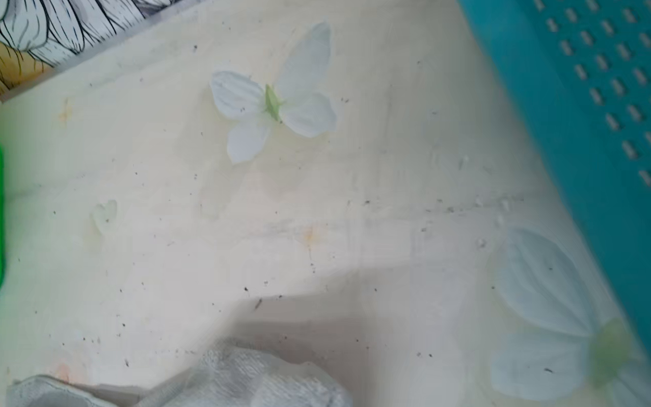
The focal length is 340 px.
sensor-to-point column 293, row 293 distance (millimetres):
233
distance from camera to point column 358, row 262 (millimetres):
228
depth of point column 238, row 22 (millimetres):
299
